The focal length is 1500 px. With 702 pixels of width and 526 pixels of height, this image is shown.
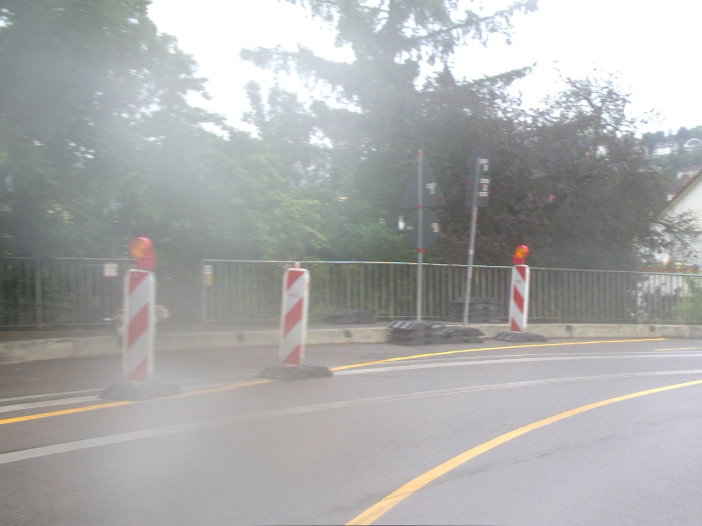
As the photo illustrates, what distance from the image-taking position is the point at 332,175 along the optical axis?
118 ft

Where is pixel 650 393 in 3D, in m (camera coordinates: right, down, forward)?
(3.26, 1.42, 16.33)

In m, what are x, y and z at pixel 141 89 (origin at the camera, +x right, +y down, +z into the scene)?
(-2.73, -2.26, 19.65)

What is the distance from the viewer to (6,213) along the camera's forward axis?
20.0 metres

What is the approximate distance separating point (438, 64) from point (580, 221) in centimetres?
874

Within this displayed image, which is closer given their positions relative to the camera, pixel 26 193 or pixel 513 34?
pixel 26 193

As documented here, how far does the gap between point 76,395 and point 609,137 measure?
16.4 metres

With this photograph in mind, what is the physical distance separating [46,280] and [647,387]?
27.4 feet

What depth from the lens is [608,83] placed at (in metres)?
28.0

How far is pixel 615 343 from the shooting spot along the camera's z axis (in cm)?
2367

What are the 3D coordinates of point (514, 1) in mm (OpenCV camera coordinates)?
(4037, -6391, 36933)

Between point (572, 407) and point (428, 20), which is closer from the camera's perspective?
point (572, 407)

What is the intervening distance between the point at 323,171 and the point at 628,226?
9.82 metres

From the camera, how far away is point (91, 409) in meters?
13.3

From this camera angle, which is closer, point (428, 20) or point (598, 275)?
point (598, 275)

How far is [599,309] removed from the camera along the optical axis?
1128 inches

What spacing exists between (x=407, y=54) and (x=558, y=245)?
9512mm

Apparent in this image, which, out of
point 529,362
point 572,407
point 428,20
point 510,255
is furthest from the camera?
point 428,20

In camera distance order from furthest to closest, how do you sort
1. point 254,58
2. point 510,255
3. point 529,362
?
point 254,58 → point 510,255 → point 529,362

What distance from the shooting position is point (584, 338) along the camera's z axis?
24.1m

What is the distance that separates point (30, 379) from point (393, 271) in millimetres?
14693

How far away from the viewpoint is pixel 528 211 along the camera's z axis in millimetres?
27210

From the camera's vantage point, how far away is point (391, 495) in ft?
30.5
